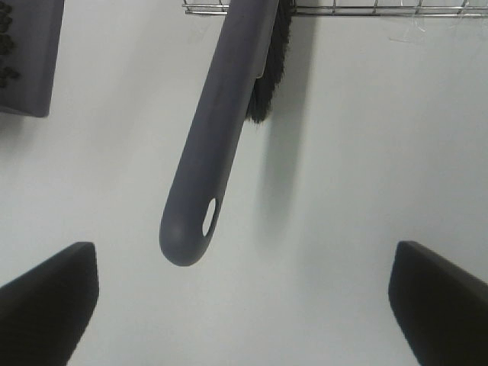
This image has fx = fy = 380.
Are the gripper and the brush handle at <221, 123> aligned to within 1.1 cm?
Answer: no
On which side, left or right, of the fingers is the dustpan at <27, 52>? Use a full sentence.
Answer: Compared with the jaws, the dustpan at <27, 52> is off to the left.
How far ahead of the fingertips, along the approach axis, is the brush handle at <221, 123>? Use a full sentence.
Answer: Along the gripper's pointing direction, the brush handle at <221, 123> lies ahead of the fingertips by 11.1 cm.
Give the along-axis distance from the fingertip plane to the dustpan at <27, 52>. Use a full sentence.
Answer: In the pointing direction, the distance still to close between the jaws and the dustpan at <27, 52> is 33.5 cm.
